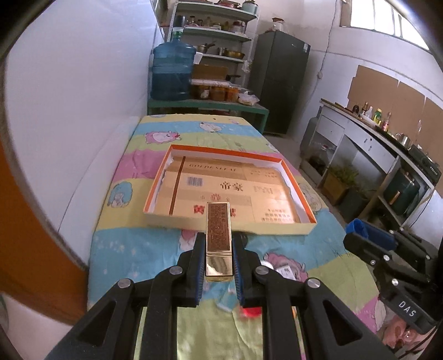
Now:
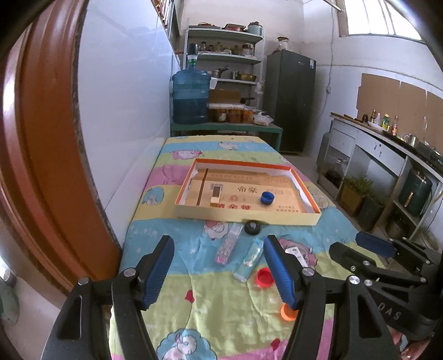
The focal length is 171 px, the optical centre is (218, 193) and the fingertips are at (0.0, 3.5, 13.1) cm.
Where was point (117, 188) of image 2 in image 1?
[76, 188]
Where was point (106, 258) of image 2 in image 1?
[68, 283]
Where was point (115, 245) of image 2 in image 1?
[79, 265]
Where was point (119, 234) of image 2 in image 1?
[82, 251]
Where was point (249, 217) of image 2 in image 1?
[234, 225]
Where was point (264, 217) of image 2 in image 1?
[251, 226]
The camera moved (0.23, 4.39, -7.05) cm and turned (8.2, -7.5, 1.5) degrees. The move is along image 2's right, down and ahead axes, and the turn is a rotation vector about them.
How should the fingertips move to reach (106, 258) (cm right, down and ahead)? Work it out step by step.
Same point in image 1: (68, 283)
Lens distortion: too large to triangulate
Depth by eye: about 20.3 cm
Right of the camera: about -17.0 cm
Down from the camera: about 9.8 cm
From the fingertips = (right, down, depth) - fingertips = (-17.0, 9.8, 20.3) - (0.0, 3.5, 13.1) = (-17.0, 6.3, 7.2) cm
If I closed now, would that point be between the fingertips? no
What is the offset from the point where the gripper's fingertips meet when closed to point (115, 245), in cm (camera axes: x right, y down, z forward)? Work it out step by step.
Same point in image 1: (79, 265)
Lens distortion: too large to triangulate
Depth by eye: about 23.7 cm
Right of the camera: about -17.2 cm
Down from the camera: about 8.7 cm
From the fingertips = (right, down, depth) - fingertips = (-17.2, 8.7, 23.7) - (0.0, 3.5, 13.1) = (-17.2, 5.2, 10.6) cm
If I closed now, would that point be between the fingertips? no
